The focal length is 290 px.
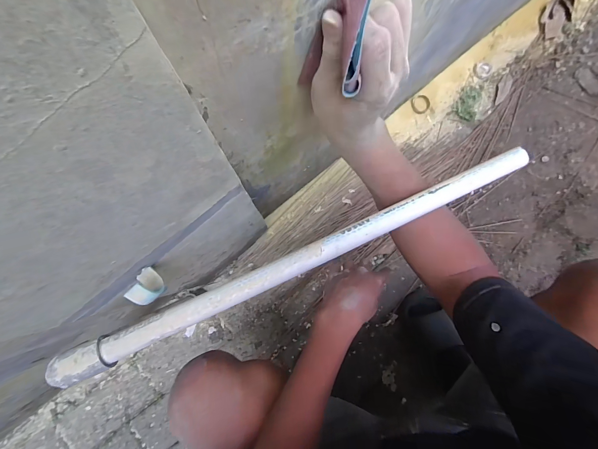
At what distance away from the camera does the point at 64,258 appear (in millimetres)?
167

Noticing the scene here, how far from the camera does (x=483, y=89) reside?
2.539 feet

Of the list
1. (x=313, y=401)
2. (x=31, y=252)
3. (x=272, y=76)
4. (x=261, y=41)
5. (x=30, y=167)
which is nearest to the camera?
(x=30, y=167)

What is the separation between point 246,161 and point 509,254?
754 millimetres

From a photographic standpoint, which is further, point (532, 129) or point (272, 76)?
point (532, 129)

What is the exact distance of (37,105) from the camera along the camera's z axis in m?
0.085

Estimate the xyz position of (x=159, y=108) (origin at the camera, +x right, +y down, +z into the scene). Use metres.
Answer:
(-0.059, -0.049, 0.122)

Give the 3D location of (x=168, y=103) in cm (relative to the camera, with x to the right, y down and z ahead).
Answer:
(-5.6, -5.2, 12.3)

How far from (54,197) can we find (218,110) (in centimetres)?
11.6

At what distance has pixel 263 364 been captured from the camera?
40.9 cm

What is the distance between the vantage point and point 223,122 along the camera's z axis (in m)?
0.218

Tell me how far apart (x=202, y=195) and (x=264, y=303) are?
50.6 centimetres

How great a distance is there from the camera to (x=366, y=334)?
699 mm

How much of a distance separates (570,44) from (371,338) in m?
0.978

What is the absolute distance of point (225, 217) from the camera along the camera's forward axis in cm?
32.7

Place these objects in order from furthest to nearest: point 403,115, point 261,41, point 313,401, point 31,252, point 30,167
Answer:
point 403,115 > point 313,401 > point 261,41 > point 31,252 > point 30,167

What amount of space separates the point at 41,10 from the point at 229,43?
0.105 metres

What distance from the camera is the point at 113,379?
628 millimetres

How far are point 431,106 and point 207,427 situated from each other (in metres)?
0.828

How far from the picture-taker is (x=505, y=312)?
27.1cm

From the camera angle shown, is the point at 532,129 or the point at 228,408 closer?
the point at 228,408

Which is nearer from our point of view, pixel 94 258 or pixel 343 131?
pixel 94 258

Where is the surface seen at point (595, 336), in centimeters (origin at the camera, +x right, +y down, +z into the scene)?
(32.0, 12.1, 30.8)
